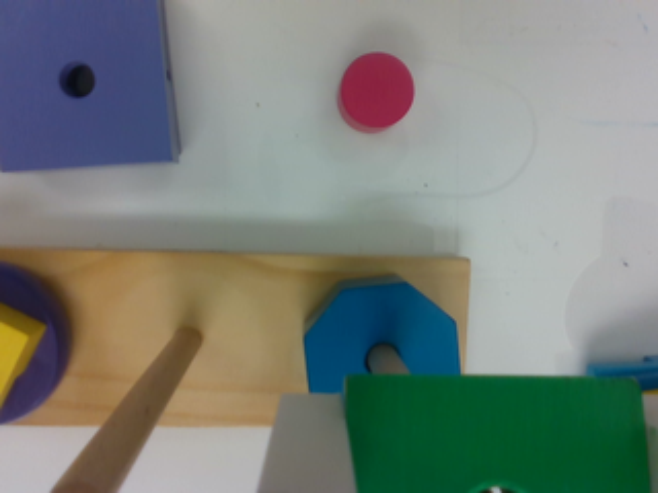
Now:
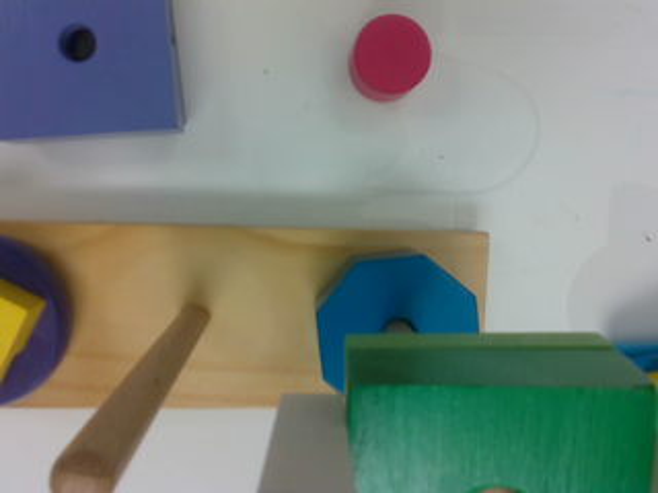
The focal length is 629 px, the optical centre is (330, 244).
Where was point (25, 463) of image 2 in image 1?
[27, 477]
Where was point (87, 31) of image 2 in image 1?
[86, 68]
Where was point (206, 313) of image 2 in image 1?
[199, 335]
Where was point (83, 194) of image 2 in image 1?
[82, 220]
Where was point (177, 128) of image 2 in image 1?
[172, 159]
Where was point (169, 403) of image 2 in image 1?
[165, 422]
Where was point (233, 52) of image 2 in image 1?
[226, 85]
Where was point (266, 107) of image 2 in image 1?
[257, 138]
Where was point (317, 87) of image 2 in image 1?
[307, 118]
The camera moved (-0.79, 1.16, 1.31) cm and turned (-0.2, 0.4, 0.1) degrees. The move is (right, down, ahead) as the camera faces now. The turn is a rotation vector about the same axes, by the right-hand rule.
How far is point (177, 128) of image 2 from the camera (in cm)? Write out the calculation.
Match in image 1: (172, 159)
Lens distortion: small
With the camera's turn undone = (172, 159) rotated by (0.2, -0.4, -0.1) degrees = (167, 157)
Disparity in y = 157 - 128 = 29 px
Pixels from centre = 157 - 244 = -87 px
Depth = (focal length × move down - pixels from centre × move ahead) / disparity = (629 × 1.16 - (-87) × 1.31) / 29 = (729.64 - (-113.97)) / 29 = 843.61 / 29 = 29.1 cm
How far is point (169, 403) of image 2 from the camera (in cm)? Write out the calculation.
Match in image 1: (165, 422)
Lens distortion: small
With the camera's turn undone = (165, 422) rotated by (0.2, -0.4, -0.1) degrees = (161, 420)
Disparity in y = 420 - 403 = 17 px
Pixels from centre = 420 - 244 = 176 px
Depth = (focal length × move down - pixels from centre × move ahead) / disparity = (629 × 1.16 - 176 × 1.31) / 17 = (729.64 - 230.56) / 17 = 499.08 / 17 = 29.4 cm
